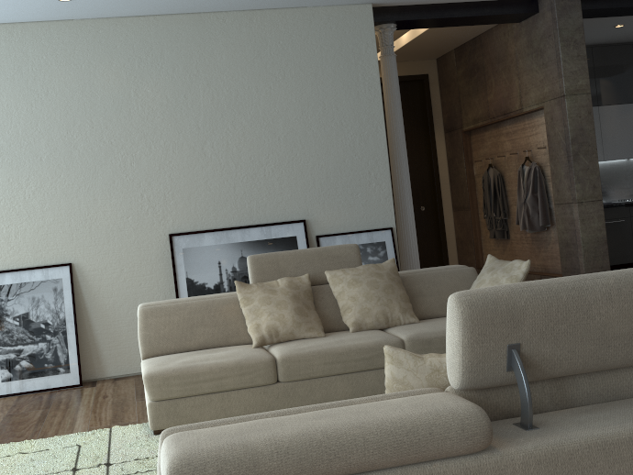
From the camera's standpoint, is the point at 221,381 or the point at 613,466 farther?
the point at 221,381

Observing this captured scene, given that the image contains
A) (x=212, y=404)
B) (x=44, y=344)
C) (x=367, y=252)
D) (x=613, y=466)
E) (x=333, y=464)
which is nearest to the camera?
(x=333, y=464)

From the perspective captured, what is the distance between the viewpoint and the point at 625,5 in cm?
813

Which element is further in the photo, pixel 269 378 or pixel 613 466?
pixel 269 378

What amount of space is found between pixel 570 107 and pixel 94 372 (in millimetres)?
4902

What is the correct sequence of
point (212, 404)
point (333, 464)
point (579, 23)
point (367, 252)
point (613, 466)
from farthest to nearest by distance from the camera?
point (579, 23) > point (367, 252) > point (212, 404) > point (613, 466) > point (333, 464)

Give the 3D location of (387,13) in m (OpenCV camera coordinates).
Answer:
(0.66, -2.09, 7.55)

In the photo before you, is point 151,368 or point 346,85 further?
point 346,85

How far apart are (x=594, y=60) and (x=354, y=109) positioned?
4.98 m

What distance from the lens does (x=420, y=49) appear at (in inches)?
381

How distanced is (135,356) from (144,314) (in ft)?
5.42

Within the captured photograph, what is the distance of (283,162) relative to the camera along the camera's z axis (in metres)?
7.04

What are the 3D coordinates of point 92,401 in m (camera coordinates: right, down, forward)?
(-1.62, 1.18, 5.87)

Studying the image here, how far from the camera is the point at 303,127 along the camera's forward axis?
708 cm

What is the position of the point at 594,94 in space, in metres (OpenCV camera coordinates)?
(3.64, -1.87, 10.72)

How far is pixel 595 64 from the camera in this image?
10.7 m

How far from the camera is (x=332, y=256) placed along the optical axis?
5.61 m

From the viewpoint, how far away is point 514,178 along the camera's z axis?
9.04m

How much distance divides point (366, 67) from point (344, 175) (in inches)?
38.9

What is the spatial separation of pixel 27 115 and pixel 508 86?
4.94m

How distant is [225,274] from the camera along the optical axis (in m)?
6.84

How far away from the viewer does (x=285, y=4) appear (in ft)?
22.7

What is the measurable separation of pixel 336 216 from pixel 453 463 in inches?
209
